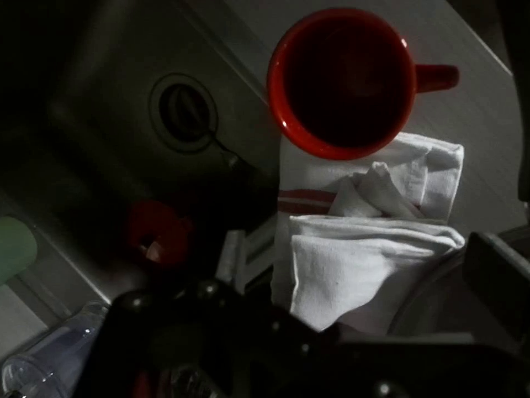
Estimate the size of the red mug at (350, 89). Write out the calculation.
Physical size ≈ 9.4 cm
Edge pixels: (278, 42), (404, 124)
Apparent size = √((404 − 278)² + (124 − 42)²) = 150 px
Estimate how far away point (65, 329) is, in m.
0.509
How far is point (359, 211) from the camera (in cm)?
32.2
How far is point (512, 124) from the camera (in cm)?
29.1
